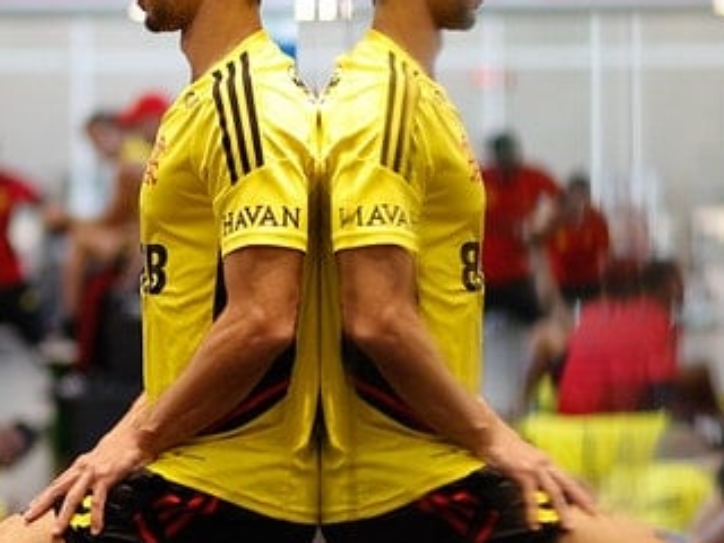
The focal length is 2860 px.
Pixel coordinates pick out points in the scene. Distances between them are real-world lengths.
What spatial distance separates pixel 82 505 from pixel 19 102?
24.1 m

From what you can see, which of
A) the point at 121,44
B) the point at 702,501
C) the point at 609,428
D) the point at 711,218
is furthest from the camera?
the point at 121,44

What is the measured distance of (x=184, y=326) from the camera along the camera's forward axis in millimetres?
3368

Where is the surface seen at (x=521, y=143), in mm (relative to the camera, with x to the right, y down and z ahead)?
(383, -306, 6872)

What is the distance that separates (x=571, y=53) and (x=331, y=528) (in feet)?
9.83

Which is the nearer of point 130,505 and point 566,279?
point 130,505

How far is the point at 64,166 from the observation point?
27.2 meters

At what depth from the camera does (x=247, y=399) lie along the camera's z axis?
3.27 m

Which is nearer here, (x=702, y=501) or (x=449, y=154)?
(x=449, y=154)

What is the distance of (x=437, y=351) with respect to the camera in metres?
3.27

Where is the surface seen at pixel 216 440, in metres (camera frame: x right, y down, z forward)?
(-0.17, 0.19, 3.29)

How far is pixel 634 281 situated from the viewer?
569 cm

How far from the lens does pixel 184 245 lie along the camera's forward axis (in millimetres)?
3368

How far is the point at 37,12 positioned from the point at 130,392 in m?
3.54

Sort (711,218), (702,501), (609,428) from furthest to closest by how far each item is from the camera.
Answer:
(711,218)
(702,501)
(609,428)

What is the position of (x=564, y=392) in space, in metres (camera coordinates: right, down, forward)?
(0.41, 0.25, 5.84)

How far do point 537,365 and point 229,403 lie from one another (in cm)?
288

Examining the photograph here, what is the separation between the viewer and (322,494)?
3340mm

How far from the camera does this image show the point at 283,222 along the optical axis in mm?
3204

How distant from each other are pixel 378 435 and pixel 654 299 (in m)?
2.60

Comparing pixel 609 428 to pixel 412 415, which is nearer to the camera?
pixel 412 415

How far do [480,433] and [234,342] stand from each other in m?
0.31

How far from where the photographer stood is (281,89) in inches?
130
